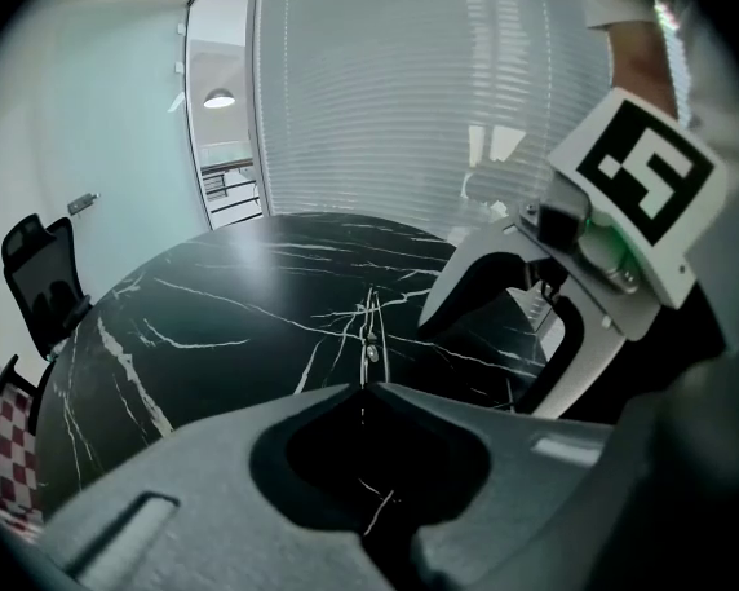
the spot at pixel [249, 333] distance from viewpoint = 19 cm.
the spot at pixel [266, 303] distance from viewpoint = 23 cm.
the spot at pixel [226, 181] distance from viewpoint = 153 cm.
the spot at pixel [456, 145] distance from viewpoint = 38 cm.
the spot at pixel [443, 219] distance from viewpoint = 50 cm.
